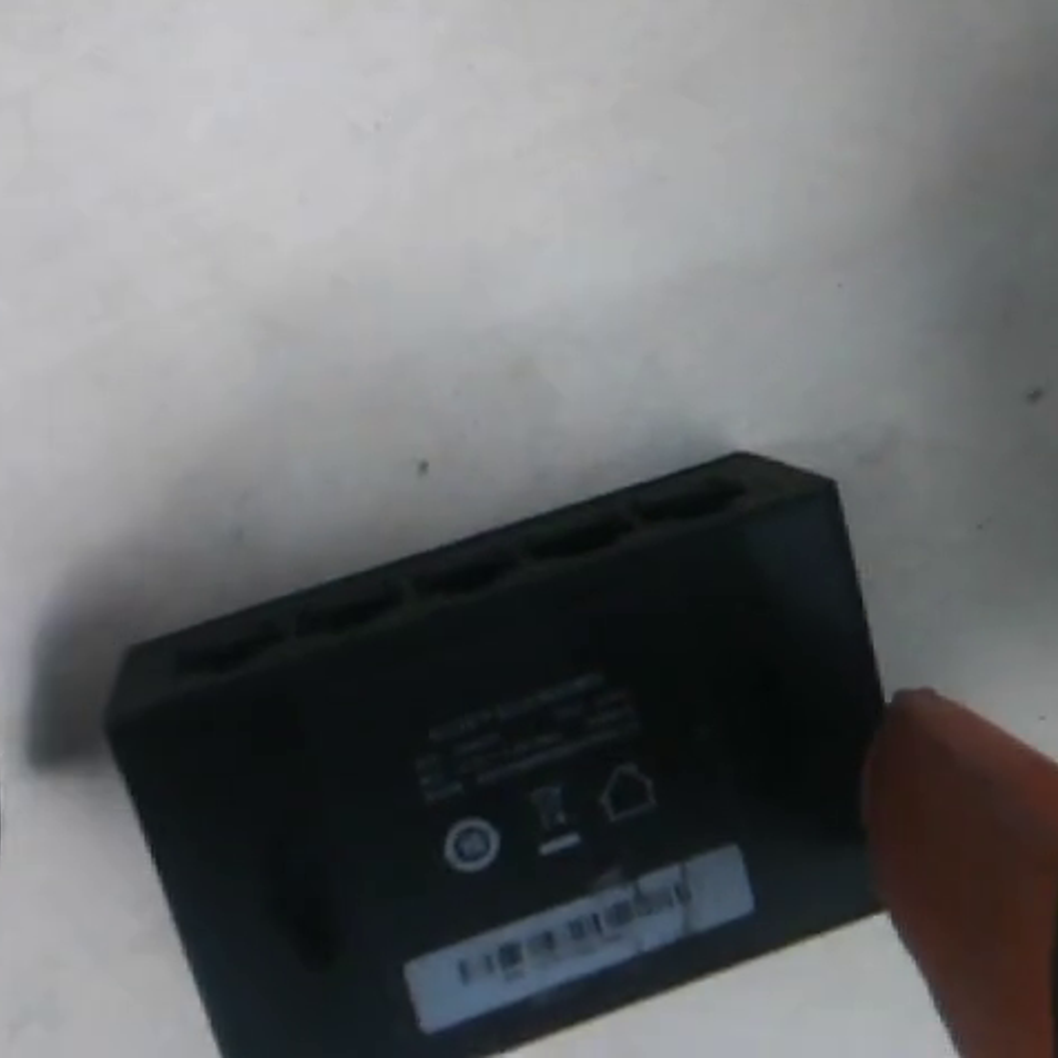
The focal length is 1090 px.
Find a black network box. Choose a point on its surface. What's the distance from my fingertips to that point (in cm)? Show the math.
Where the fingertips would meet: pixel (440, 766), depth: about 12.0 cm
Black network box: pixel (476, 792), depth: about 11.8 cm
Forward = object depth - fingertip depth = 11.8 - 12.0 = -0.2 cm
Right of the fingertips: about 0.4 cm
Down from the fingertips: about 0.2 cm
Distance = sqrt(forward^2 + right^2 + down^2) = sqrt((-0.2)^2 + 0.4^2 + 0.2^2) = 0.5 cm
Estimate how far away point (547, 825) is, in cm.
12.0
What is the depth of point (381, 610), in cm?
12.2
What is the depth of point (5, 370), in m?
0.126
